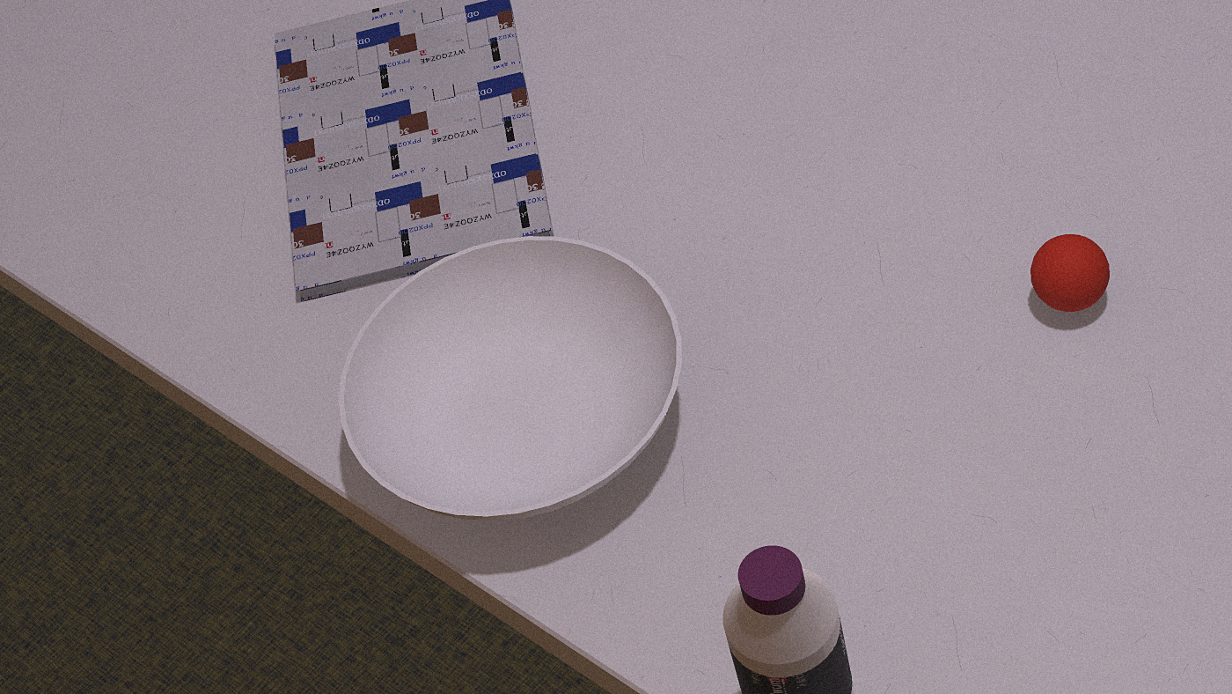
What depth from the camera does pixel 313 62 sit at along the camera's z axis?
1496mm

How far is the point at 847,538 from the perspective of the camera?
120.8 cm

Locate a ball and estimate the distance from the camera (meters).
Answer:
[1070,272], 1.241 meters

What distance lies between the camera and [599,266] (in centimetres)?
130.7

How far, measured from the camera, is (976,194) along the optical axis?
1.338m

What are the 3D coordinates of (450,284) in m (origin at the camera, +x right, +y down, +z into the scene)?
(-0.096, -0.036, 1.324)

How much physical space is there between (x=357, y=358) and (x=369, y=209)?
146 mm

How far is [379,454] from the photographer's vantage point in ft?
4.147

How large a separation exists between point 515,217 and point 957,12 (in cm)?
30.8

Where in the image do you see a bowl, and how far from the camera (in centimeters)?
[510, 378], 131.1 centimeters

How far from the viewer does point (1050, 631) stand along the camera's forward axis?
3.780 feet

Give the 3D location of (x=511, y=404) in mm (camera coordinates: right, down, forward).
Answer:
(-59, 33, 1299)

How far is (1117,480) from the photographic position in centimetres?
120.0

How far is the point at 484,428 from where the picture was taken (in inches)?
50.87

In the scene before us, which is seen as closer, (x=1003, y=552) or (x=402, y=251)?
(x=1003, y=552)

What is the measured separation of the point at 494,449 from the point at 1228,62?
49.6 centimetres

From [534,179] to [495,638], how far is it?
0.759m

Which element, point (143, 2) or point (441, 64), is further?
point (143, 2)

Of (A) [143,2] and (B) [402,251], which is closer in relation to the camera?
(B) [402,251]
